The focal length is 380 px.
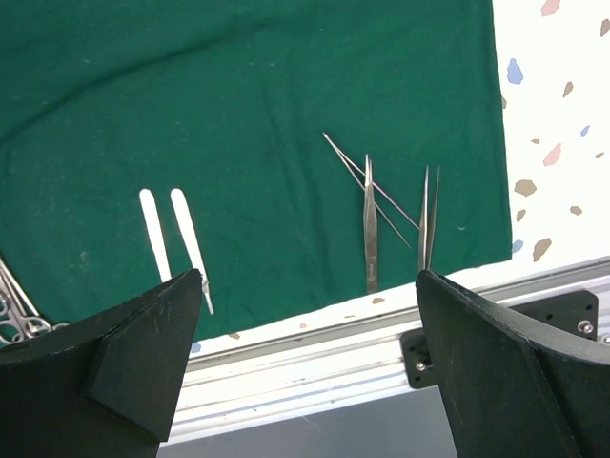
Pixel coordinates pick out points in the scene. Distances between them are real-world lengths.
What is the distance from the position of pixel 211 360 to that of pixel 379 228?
0.715 feet

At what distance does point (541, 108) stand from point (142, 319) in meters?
0.340

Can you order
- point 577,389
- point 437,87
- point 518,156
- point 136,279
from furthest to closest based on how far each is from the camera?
point 136,279
point 518,156
point 437,87
point 577,389

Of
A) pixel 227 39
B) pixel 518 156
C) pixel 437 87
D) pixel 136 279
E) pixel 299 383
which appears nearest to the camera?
pixel 227 39

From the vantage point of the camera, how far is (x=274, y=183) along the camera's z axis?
318mm

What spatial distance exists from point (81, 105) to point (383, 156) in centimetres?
24.3

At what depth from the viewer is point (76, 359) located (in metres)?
0.071

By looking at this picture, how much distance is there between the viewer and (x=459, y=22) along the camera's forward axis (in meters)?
0.280

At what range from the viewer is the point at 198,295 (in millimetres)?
146

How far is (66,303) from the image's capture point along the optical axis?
0.350 m

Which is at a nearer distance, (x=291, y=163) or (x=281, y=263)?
(x=291, y=163)

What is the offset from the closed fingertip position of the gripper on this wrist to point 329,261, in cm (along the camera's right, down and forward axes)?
(1.7, 0.7, 19.6)

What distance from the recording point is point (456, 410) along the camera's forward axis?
0.364ft

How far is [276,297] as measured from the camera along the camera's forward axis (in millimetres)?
357

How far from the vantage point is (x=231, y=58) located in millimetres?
282

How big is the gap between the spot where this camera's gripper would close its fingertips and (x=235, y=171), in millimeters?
189

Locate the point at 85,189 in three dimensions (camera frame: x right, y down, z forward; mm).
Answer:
(-192, -38, 313)

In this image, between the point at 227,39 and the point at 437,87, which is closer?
the point at 227,39

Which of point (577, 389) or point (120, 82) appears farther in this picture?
point (120, 82)

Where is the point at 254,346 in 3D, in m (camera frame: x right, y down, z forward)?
(-0.059, 0.114, 0.381)

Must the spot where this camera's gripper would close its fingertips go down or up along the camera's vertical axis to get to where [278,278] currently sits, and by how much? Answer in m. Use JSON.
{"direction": "down", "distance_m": 0.022}

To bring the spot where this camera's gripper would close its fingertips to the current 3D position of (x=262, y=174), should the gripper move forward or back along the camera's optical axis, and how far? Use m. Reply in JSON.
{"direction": "forward", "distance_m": 0.165}

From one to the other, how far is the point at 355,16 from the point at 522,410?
0.281 metres

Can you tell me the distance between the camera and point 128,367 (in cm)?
9.1

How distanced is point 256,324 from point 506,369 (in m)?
0.307

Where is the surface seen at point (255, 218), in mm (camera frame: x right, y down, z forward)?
(-50, -14, 328)

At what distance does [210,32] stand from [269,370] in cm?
31.5
